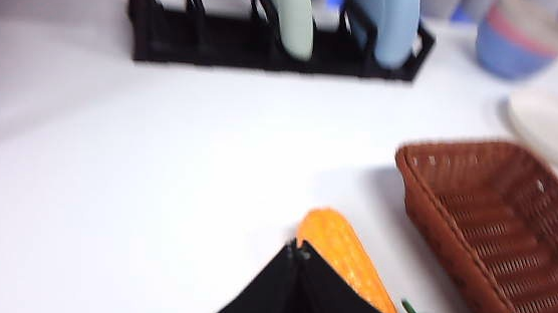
Query: depth of the basket at (525,253)
Result: 17.8 inches.
Query: Estimate the camera's range to the corn at (324,228).
Result: 14.3 inches.
Query: Compute the lateral displacement of the corn at (324,228) from the center of the fingertips.
Result: 0.9 inches right.
Query: hmm, the basket at (525,253)... left of my hand or right?
Result: Right.
